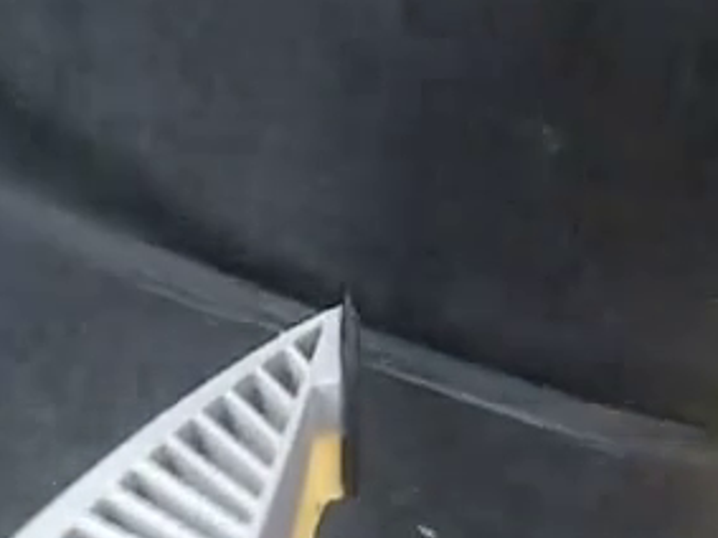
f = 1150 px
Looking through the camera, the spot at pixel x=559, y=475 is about 13.6 centimetres away.
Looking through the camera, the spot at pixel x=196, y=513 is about 9.9 centimetres away.
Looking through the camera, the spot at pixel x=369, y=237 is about 12.5 centimetres away.
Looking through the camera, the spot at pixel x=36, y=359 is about 13.2 centimetres away.
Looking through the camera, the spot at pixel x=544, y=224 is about 12.3 centimetres away.
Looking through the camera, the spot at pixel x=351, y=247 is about 12.5 centimetres away.
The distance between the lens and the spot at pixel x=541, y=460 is 13.5 centimetres.
